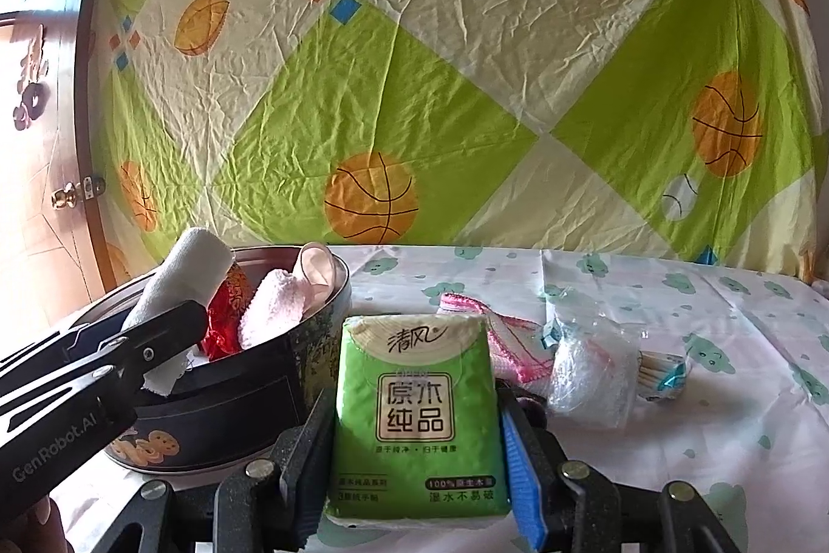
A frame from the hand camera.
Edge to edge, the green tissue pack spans 46 millimetres.
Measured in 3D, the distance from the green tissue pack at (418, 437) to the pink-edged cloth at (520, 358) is 127 millimetres.
